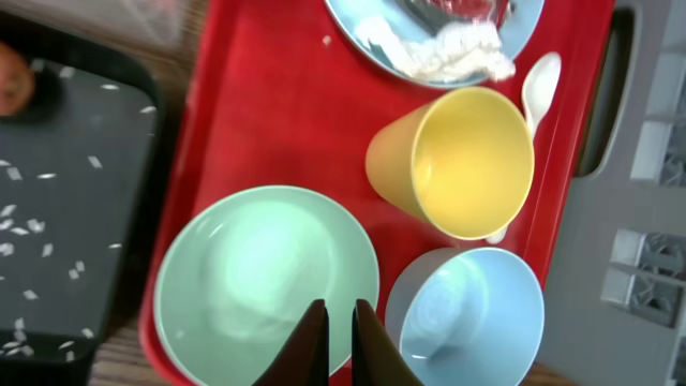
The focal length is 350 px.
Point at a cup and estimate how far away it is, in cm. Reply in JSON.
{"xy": [461, 161], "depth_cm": 23.4}
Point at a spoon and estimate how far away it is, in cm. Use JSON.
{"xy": [535, 80], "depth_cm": 27.9}
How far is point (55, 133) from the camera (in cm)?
18.8
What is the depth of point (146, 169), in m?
0.201
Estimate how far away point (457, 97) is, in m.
0.170
